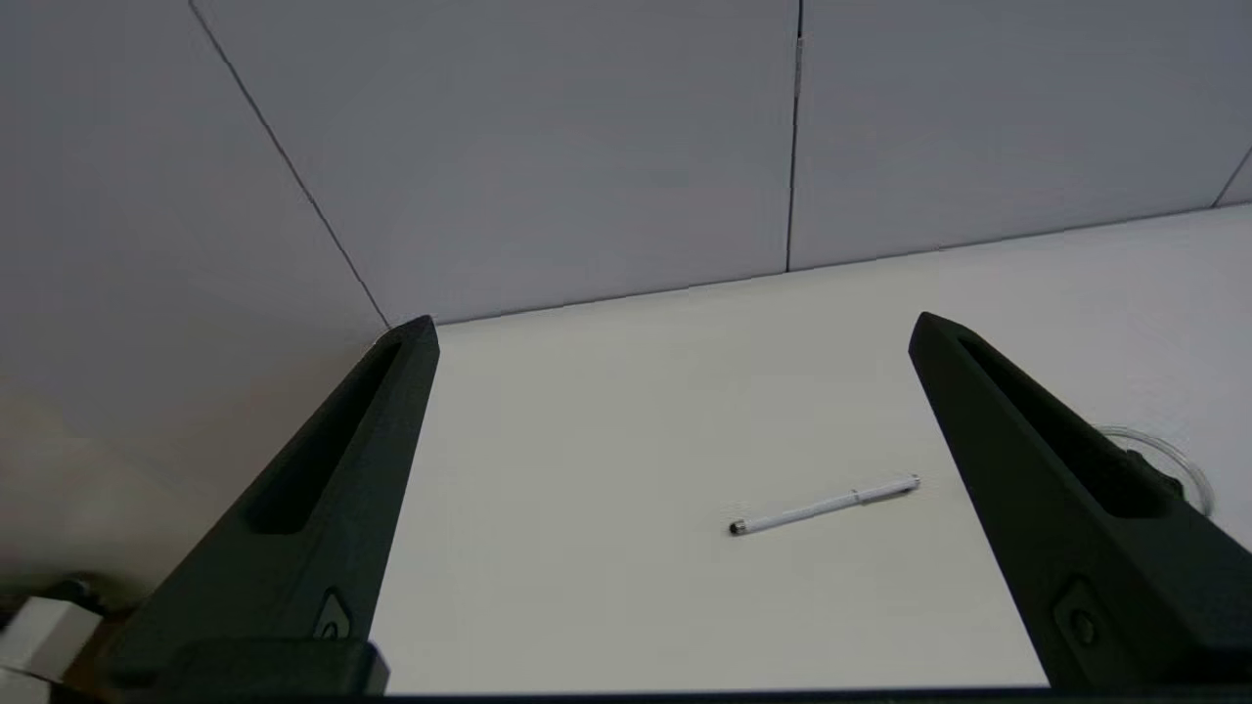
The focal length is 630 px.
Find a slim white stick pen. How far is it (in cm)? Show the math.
Location: (745, 526)
Endpoints: (729, 530), (919, 481)
Apparent size = √((919 - 729)² + (530 - 481)²) = 196 px
True size ≈ 13.9 cm
Distance from the camera = focal length · true size / apparent size = 630 · 13.9 / 196 = 44.7 cm
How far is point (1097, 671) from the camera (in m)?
0.074
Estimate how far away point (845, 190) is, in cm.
54.7
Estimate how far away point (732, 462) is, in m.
0.483
